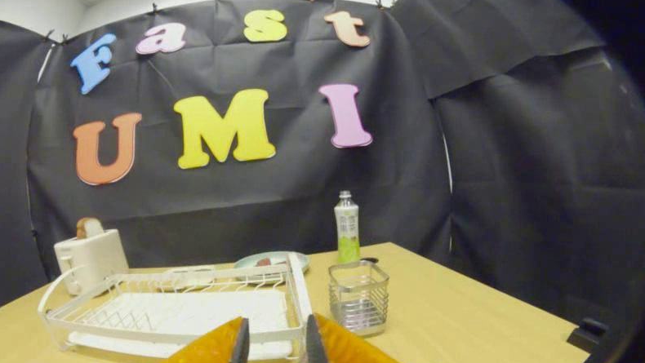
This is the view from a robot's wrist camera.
### For this image, is the camera closer to the spot at pixel (140,240) or not, when compared with the bottle?
No.

### Which is farther away in this picture, the wooden table seen at (468,323) or the spot at pixel (206,320)? Use a full sentence.
Between the wooden table seen at (468,323) and the spot at pixel (206,320), the greater distance from the camera belongs to the spot at pixel (206,320).

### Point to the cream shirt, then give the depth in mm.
I'd need a view that shows the cream shirt, and this one doesn't.

### Locate a white toaster and estimate the distance from the camera (mm).
(89,258), 405 mm

